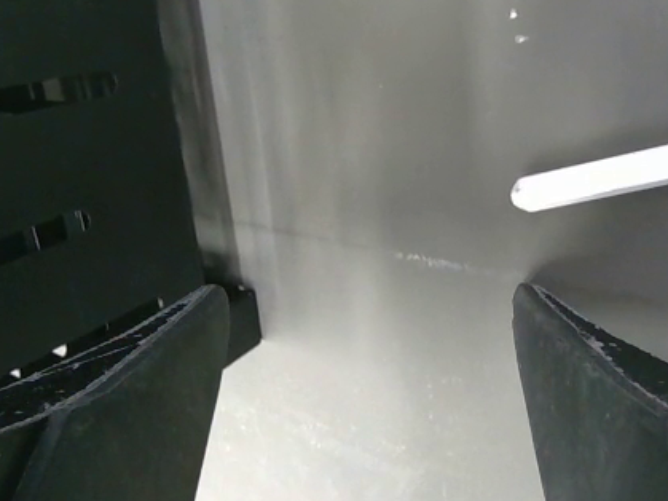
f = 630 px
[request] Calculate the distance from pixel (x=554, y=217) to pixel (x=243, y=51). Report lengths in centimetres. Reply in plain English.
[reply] About 9.7 cm, straight-line.
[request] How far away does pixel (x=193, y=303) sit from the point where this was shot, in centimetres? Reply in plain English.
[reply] Depth: 12.9 cm.
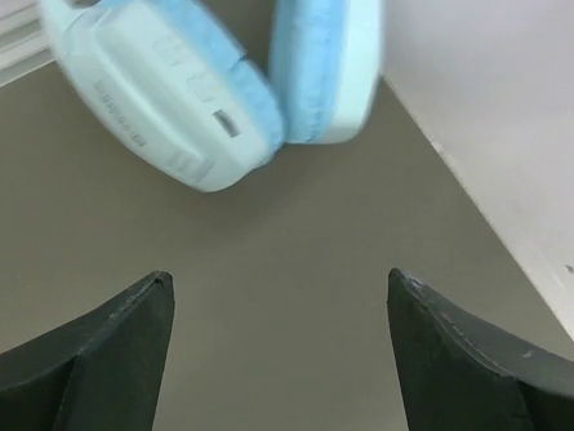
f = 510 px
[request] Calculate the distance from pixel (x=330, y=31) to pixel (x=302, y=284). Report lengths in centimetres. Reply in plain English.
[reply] About 14.6 cm, straight-line.
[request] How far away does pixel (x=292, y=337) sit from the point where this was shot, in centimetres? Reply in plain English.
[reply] Depth: 29.9 cm.
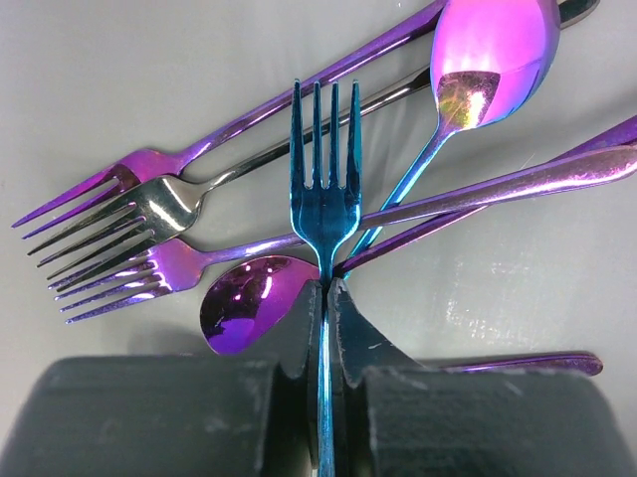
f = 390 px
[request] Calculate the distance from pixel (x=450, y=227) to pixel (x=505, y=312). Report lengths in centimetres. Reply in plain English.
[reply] About 4.5 cm, straight-line.
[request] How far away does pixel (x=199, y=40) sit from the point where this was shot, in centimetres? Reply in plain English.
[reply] Depth: 13.6 cm.
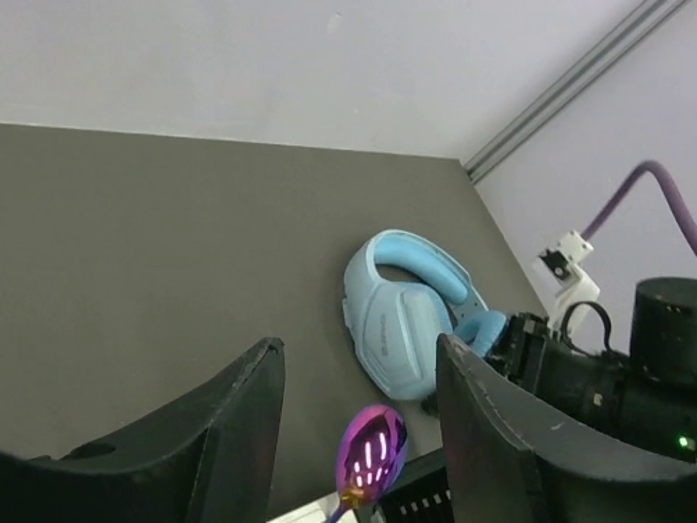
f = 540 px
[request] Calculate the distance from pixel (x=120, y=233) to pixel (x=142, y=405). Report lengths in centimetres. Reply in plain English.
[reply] About 14.9 cm, straight-line.
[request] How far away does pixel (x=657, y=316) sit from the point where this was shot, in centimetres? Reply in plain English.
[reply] Depth: 33.1 cm.
